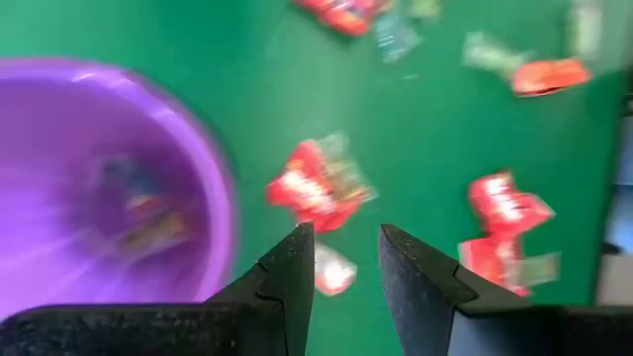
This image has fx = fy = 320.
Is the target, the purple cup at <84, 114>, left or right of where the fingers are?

left

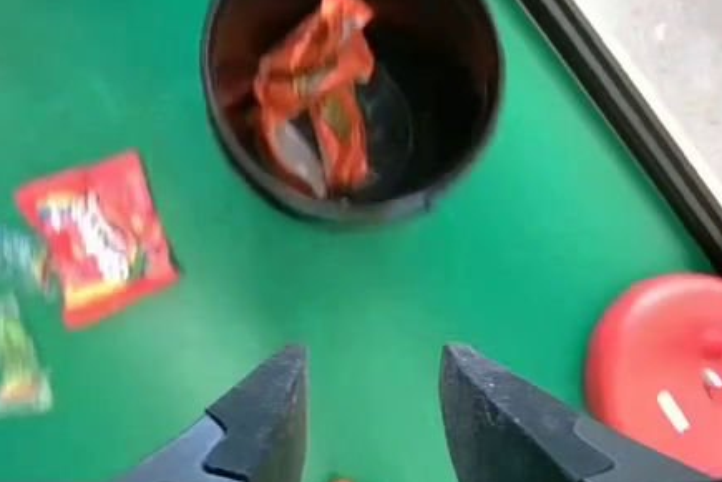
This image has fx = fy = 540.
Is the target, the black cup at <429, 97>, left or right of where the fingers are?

right

